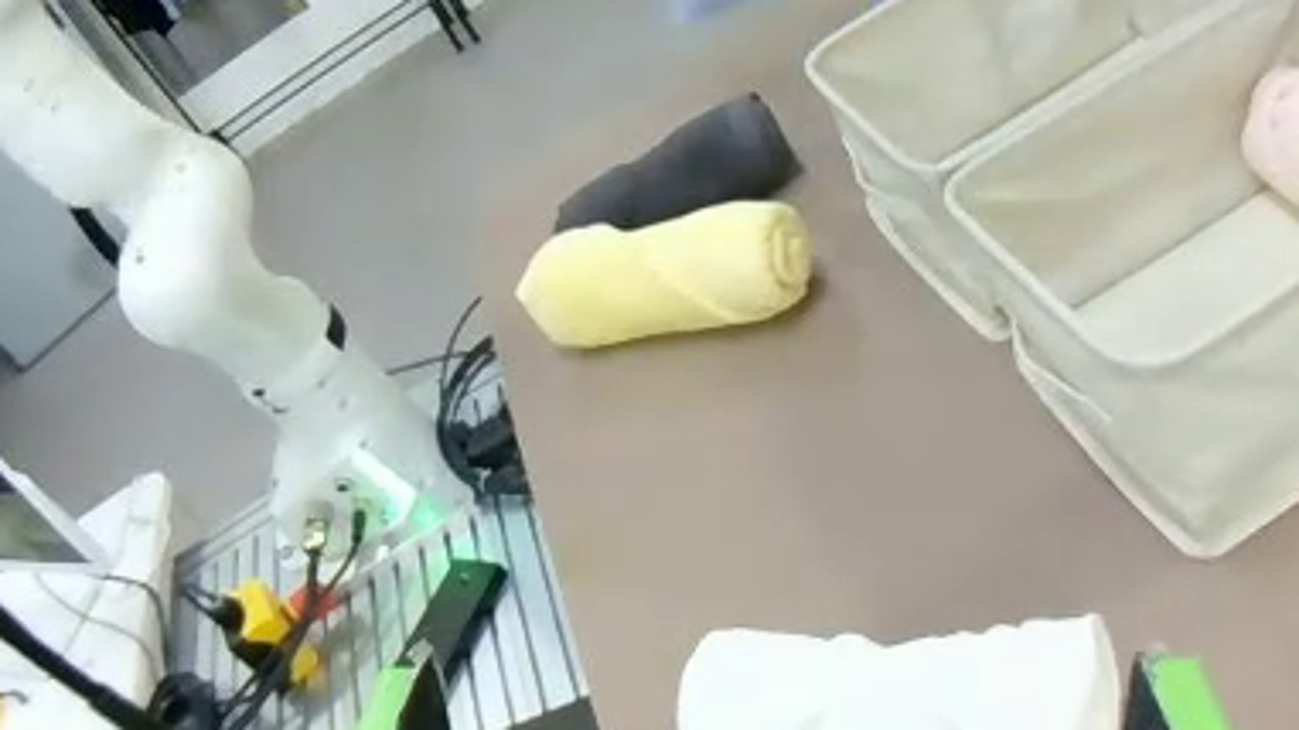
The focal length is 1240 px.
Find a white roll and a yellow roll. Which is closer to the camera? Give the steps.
White roll: pixel (1000, 718), depth: about 51.6 cm
Yellow roll: pixel (727, 264), depth: about 87.0 cm
Compare the depths: 51.6 < 87.0
Answer: white roll
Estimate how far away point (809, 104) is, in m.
1.100
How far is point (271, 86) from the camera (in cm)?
422.5
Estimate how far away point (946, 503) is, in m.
0.721
